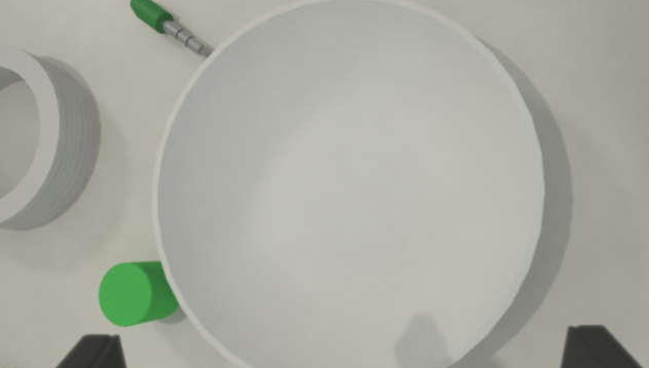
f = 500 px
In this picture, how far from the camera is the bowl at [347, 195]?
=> I'd estimate 0.233 m.
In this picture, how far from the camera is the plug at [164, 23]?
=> I'd estimate 0.268 m.
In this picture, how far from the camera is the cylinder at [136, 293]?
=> I'd estimate 0.234 m.
